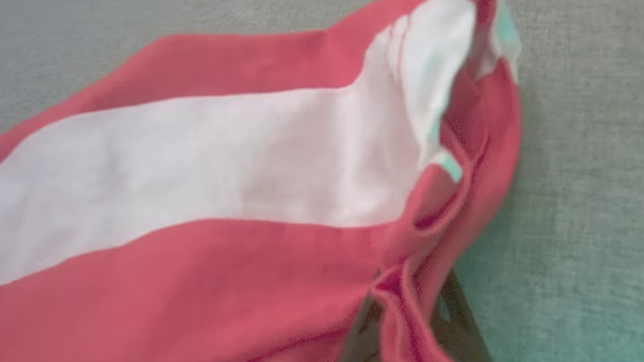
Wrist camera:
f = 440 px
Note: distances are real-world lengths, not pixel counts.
1. How far is point (x=541, y=144) to point (x=501, y=275)?
34 millimeters.
2. How far is point (x=29, y=75) to point (x=613, y=139)?
239 millimeters.
3. How far is point (x=69, y=2) to point (x=582, y=34)?
246 millimeters.
4. How far away does point (x=29, y=75) sit from the point where this was shot?
225 millimeters.
5. distance from camera to point (x=501, y=275)?
85 millimeters.
6. Tell me the distance from the camera to point (x=613, y=139).
90 millimeters.
7. What's the distance from my viewpoint to point (x=636, y=86)?
94 millimeters.
8. Which one's further back, point (x=69, y=2) or point (x=541, y=144)?
Point (x=69, y=2).
